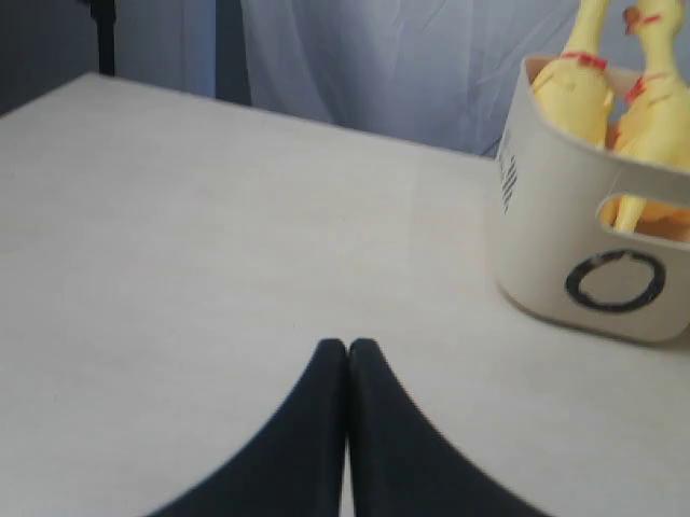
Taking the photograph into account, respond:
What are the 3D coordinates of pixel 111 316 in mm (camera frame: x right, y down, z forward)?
(-157, 55, 362)

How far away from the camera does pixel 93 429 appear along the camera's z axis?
29.3 cm

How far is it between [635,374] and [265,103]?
2.530 ft

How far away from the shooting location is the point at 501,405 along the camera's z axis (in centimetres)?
35.2

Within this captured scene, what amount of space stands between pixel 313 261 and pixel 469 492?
0.39m

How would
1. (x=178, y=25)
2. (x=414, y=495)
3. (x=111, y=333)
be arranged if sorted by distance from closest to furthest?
(x=414, y=495), (x=111, y=333), (x=178, y=25)

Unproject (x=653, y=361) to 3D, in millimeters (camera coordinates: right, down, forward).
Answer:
(237, 97, 411)

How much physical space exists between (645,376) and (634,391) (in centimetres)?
2.3

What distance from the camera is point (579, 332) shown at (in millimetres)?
425

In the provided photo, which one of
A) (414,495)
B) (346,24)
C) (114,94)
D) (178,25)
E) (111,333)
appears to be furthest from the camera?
(178,25)

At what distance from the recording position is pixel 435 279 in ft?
1.48

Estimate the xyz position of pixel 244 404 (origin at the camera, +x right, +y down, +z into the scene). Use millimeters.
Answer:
(-60, 102, 320)

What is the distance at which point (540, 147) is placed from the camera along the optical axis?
38.3 centimetres

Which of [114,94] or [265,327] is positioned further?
[114,94]

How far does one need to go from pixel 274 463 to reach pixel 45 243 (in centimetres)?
40.8

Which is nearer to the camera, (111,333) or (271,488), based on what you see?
(271,488)

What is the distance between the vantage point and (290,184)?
0.55 metres

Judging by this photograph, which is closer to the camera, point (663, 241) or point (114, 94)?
point (663, 241)

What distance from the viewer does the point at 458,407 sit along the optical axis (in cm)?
34.5

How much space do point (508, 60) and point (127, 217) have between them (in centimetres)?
55.6

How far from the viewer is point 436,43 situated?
2.536 feet

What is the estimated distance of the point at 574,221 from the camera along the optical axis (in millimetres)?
376

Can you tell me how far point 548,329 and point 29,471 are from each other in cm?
35.7
